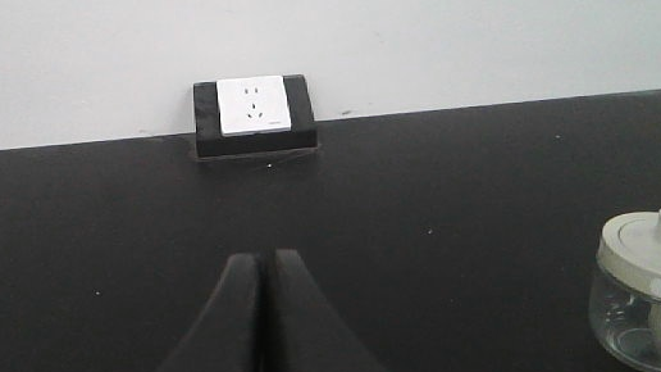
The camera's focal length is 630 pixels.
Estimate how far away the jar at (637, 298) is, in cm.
39.0
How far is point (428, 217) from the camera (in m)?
0.587
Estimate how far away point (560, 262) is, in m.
0.509
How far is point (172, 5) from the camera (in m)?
0.768
